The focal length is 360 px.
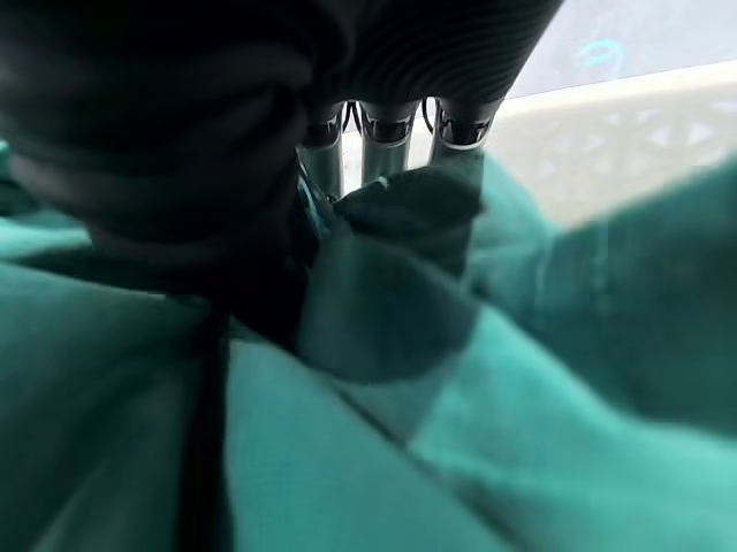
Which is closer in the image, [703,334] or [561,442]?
[561,442]

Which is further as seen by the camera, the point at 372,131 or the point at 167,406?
the point at 372,131

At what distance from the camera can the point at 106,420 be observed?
0.066 metres

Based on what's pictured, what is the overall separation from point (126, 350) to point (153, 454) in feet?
0.064

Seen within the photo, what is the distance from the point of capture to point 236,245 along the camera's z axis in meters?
0.076

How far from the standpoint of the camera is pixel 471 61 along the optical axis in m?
0.065

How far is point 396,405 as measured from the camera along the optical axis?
0.241ft

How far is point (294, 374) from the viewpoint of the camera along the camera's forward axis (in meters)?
0.070

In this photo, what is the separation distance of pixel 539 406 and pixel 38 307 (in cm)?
10.9

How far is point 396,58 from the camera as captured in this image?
65 millimetres

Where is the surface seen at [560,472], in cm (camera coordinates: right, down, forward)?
(3.6, 3.1, 6.2)

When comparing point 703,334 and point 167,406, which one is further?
point 703,334

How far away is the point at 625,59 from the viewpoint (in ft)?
1.240

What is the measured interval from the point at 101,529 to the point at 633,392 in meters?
0.118

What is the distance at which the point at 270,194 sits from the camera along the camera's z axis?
71mm

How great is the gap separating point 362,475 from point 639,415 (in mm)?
72

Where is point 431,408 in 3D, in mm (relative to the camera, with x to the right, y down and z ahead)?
(16, 24, 73)

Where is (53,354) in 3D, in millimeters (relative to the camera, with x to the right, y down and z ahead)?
(-58, 12, 71)

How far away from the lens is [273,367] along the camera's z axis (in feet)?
0.226

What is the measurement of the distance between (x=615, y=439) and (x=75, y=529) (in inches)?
3.72

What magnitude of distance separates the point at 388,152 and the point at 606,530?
0.100 metres
